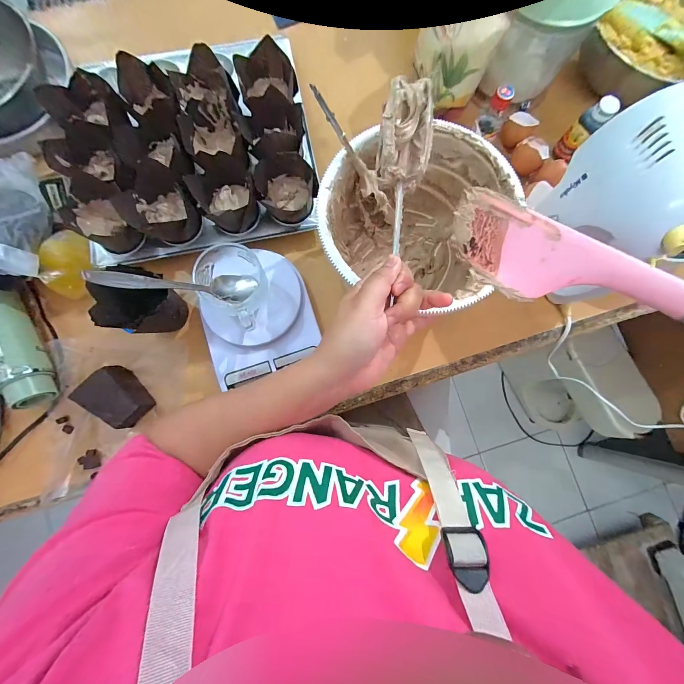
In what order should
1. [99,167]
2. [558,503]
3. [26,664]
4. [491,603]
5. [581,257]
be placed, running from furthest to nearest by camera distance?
1. [558,503]
2. [99,167]
3. [581,257]
4. [491,603]
5. [26,664]

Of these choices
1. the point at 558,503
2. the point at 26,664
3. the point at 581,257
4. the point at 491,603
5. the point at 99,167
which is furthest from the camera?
the point at 558,503

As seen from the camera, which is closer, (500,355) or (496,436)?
(500,355)

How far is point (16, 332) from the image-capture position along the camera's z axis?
14.96 inches

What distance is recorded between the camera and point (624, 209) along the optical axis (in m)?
0.278

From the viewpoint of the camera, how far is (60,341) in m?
0.376

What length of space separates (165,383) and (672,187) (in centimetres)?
55.5

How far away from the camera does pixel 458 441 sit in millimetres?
1103

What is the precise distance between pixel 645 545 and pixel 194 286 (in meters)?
1.561

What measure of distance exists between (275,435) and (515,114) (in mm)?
545

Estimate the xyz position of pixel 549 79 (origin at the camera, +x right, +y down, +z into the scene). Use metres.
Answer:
(0.283, -0.358, 0.415)

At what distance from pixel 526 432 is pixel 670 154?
41.82 inches

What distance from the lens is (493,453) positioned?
1091mm

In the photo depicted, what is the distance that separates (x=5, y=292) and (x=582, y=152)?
699 millimetres

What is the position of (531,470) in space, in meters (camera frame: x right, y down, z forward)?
(0.679, 0.461, 1.090)

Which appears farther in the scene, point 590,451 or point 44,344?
point 590,451

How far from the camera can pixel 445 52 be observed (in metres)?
0.382

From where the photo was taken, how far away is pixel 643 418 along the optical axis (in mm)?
789

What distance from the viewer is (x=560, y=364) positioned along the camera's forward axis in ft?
2.766

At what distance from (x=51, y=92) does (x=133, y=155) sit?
121 millimetres

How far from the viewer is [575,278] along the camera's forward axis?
0.842ft

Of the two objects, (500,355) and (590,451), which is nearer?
(500,355)

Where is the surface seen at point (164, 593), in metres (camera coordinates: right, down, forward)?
(-0.089, 0.126, 0.152)
